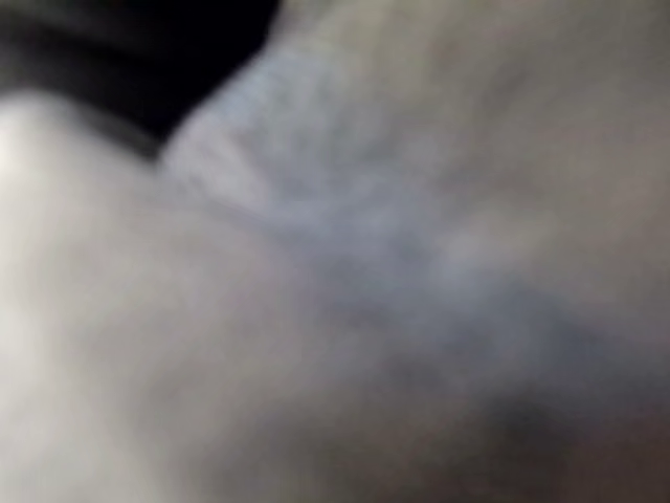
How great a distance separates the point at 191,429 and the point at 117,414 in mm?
14

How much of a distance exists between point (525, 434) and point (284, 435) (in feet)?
0.156

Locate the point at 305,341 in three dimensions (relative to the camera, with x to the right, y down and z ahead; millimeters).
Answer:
(-3, 16, 70)

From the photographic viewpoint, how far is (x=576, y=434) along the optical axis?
0.066m

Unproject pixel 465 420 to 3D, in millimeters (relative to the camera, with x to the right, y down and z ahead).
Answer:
(31, 32, 70)

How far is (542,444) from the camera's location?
0.065 meters

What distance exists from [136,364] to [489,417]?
0.240ft

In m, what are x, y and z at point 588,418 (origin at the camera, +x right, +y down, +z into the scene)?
(0.055, 0.031, 0.067)

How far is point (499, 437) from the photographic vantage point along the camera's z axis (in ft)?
0.217

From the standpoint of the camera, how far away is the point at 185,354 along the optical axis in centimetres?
6.8

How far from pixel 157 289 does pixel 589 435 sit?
0.095m

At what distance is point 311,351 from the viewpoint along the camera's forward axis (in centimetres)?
6.9

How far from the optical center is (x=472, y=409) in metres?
0.070

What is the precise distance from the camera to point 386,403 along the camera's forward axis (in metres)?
0.070

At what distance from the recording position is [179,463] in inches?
2.38

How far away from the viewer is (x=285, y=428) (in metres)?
0.063

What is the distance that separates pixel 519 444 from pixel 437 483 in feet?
0.061
